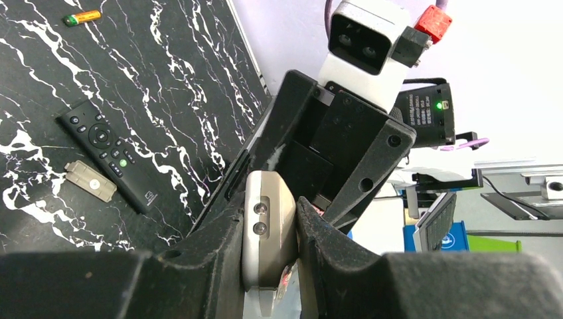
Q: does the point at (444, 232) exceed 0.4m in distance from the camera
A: Yes.
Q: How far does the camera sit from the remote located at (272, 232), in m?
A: Around 0.107m.
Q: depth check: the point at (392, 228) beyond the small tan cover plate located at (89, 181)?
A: Yes.
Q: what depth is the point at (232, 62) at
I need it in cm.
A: Around 61.3cm.
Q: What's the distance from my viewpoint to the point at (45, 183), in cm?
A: Around 28.6cm.
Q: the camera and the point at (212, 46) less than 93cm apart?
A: Yes.
